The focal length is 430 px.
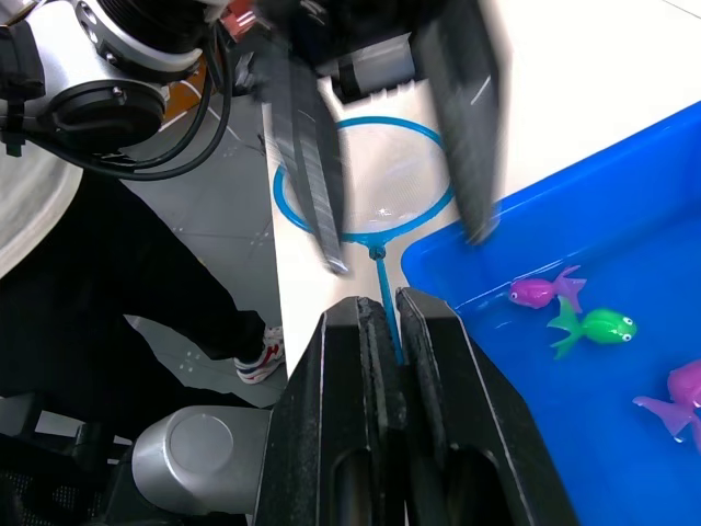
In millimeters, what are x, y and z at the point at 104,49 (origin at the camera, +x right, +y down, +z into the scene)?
(-126, -110, 218)

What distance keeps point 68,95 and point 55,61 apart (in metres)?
0.017

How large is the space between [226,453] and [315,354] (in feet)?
1.039

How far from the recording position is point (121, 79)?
22.7 cm

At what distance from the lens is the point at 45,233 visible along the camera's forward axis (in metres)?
0.529

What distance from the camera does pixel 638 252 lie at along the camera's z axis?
234 mm

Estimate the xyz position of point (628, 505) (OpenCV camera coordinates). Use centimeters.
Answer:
(11.8, 10.3, 17.8)

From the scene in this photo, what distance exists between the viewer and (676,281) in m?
0.217

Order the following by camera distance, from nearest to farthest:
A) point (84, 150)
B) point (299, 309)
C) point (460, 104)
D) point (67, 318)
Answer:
point (460, 104) < point (84, 150) < point (299, 309) < point (67, 318)

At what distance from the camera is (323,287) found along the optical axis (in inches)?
13.79

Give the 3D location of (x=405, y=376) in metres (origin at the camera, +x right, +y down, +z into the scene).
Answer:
(0.009, 0.019, 0.071)

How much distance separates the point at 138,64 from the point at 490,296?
0.233 metres

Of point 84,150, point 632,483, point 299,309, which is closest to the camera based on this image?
point 632,483

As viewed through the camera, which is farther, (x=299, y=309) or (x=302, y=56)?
(x=299, y=309)

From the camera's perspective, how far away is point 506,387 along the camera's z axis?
0.064m

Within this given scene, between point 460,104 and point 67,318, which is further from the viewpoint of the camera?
point 67,318

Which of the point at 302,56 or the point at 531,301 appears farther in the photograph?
the point at 531,301

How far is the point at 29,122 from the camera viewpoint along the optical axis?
0.744 ft

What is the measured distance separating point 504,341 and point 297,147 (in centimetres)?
17.7

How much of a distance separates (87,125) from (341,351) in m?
0.237

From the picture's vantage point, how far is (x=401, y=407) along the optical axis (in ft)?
0.210

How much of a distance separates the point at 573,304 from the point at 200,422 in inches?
11.43

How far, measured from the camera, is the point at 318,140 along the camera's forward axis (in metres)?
0.112
